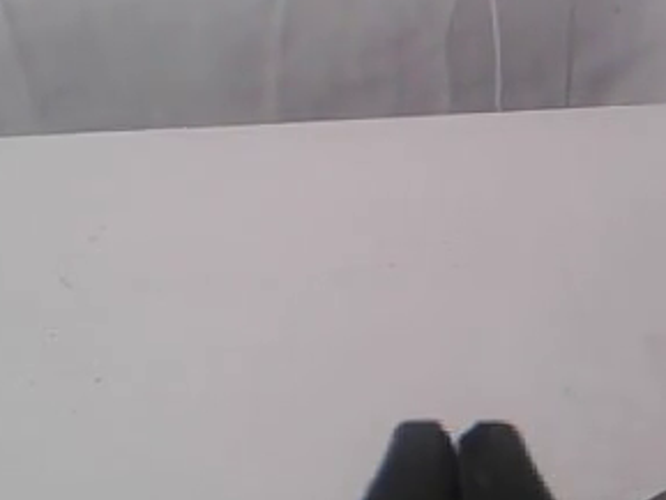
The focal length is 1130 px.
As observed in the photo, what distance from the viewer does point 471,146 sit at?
710mm

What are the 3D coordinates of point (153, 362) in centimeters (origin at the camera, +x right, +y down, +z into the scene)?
(-8.3, 5.3, 54.5)

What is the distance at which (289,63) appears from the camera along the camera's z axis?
738 mm

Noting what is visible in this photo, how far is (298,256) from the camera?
61.5 cm

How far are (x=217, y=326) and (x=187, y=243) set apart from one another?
0.273ft

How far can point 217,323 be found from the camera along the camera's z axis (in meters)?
0.568

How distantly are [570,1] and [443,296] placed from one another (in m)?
0.243

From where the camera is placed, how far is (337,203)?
660 millimetres

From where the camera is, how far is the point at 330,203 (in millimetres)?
660

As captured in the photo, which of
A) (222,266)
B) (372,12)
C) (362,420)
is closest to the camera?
(362,420)

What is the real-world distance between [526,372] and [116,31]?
0.366m

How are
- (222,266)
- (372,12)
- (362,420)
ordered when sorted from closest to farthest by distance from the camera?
1. (362,420)
2. (222,266)
3. (372,12)

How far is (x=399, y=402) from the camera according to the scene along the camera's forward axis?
1.664ft

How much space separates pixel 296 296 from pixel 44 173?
0.214 meters

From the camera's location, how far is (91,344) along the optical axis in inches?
22.10

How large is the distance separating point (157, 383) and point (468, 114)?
317 mm

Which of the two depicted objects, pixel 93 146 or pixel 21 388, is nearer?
pixel 21 388

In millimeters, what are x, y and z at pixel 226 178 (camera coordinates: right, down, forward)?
(-64, -44, 695)

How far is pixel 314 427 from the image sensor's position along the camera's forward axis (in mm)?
497

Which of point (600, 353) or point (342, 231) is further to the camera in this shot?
point (342, 231)

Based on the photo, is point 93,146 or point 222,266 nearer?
point 222,266

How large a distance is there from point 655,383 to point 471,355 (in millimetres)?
86

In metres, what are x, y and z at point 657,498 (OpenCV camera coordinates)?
(0.124, 0.095, 0.428)
